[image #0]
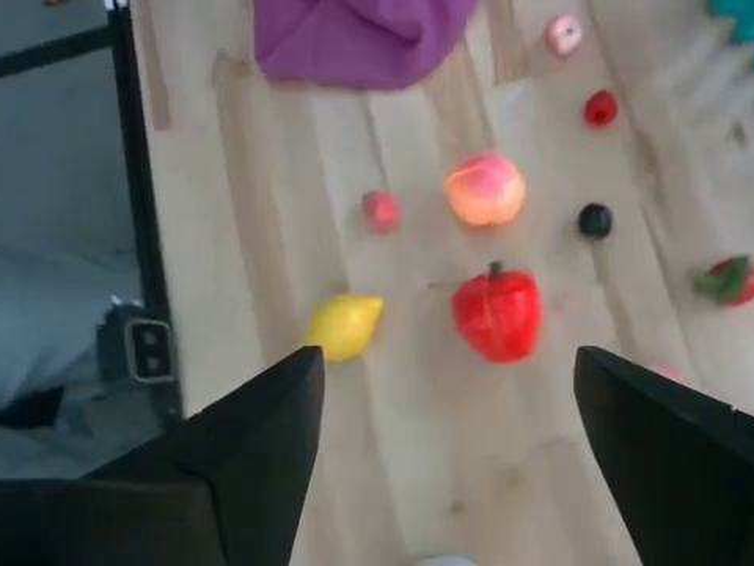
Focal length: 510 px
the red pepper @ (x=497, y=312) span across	57 mm.
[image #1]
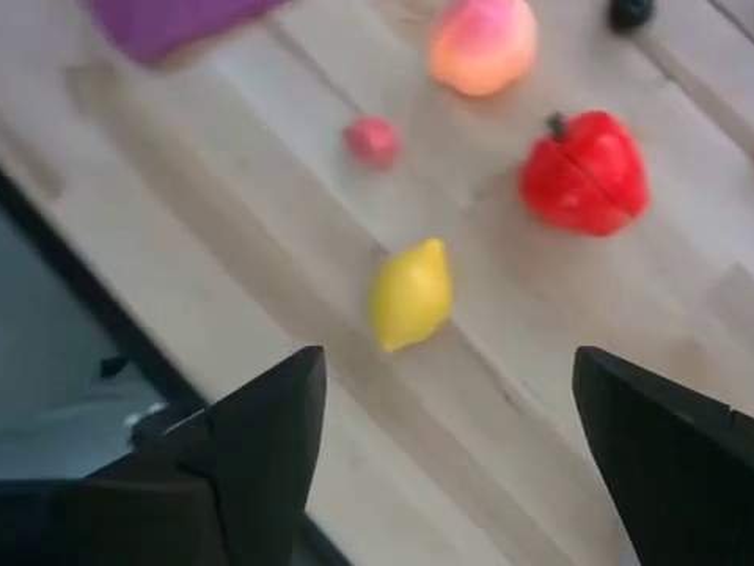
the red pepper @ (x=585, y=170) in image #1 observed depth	238 mm.
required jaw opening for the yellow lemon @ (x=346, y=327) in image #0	45 mm.
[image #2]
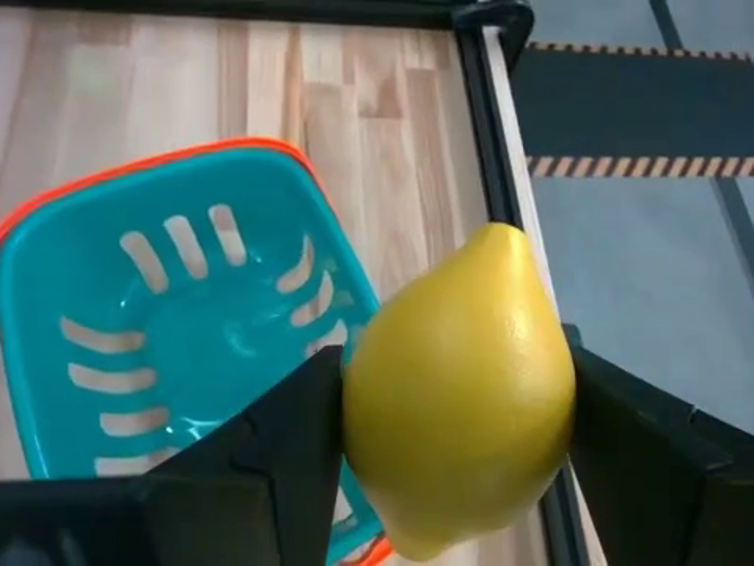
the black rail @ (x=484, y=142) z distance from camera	421 mm.
